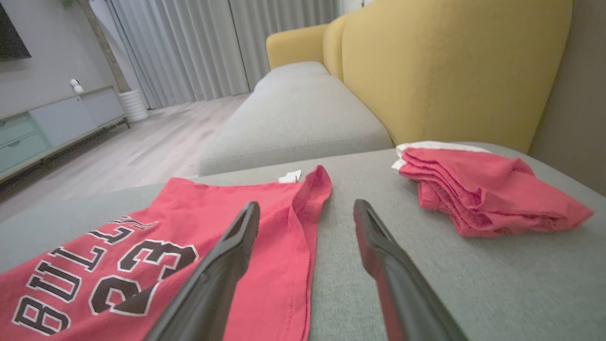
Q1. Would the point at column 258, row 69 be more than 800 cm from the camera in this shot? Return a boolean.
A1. false

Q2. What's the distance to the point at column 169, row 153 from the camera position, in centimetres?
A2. About 176.6 cm from the camera.

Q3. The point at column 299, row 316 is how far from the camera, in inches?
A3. Its depth is about 7.3 in.

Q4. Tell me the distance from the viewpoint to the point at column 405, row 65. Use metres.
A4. About 0.547 m from the camera.

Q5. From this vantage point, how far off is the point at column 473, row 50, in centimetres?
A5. About 44.0 cm.

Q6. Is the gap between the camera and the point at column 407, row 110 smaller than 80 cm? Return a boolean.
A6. true

